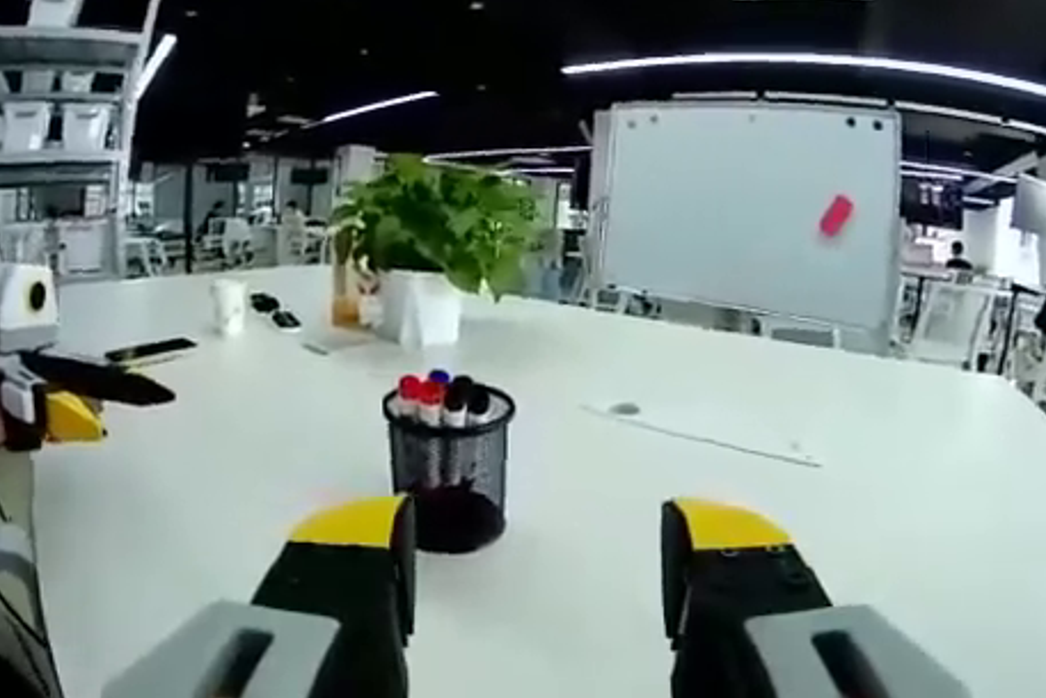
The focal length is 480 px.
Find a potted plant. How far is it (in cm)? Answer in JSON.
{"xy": [442, 232], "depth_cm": 74.3}
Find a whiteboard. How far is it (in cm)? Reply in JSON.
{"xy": [710, 195], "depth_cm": 128.9}
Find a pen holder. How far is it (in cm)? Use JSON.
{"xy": [452, 470], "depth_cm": 28.3}
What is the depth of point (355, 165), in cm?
515.8
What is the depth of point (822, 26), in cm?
260.0
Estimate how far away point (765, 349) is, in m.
0.92
